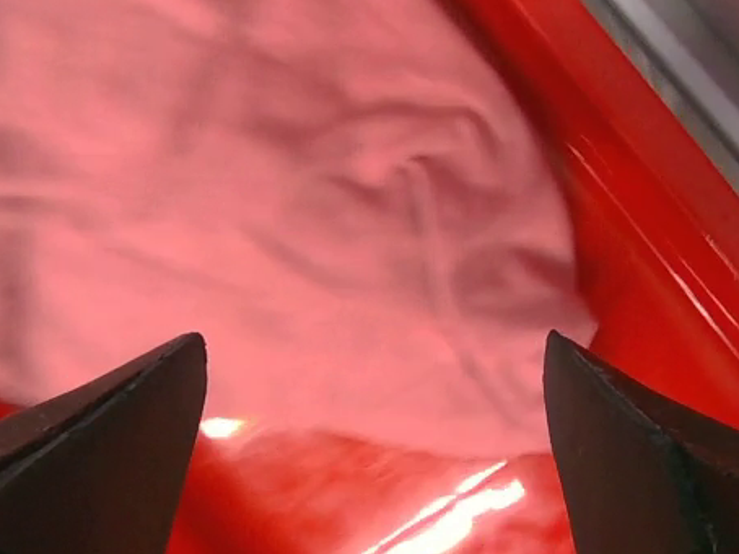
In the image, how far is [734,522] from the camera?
0.206 feet

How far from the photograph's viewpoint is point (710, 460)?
7.4cm

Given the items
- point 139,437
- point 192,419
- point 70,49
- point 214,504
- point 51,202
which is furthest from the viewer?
point 214,504

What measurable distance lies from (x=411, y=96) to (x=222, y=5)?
74 mm

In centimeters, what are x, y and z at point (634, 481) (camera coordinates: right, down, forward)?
(3.8, 2.9, 8.9)

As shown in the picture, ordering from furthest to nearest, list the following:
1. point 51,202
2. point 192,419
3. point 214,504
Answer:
point 214,504 > point 51,202 > point 192,419

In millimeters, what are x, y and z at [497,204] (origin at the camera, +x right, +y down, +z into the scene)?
(47, -26, 231)

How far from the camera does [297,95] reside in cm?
23.3

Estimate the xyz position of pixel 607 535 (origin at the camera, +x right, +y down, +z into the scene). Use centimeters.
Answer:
(3.8, 4.1, 10.1)

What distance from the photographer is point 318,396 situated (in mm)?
262

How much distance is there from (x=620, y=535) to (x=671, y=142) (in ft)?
0.340

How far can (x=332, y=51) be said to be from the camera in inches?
9.18

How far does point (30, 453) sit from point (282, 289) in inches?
6.39

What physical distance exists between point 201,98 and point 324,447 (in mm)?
155

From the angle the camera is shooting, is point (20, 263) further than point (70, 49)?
Yes

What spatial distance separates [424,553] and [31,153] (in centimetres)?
22.9

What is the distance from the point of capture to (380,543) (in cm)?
28.8

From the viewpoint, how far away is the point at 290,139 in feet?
0.765

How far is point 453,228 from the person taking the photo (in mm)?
231

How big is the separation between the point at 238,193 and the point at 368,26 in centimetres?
7.6

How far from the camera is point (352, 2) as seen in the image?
0.748 feet

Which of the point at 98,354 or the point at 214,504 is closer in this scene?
the point at 98,354

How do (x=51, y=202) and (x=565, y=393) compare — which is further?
(x=51, y=202)
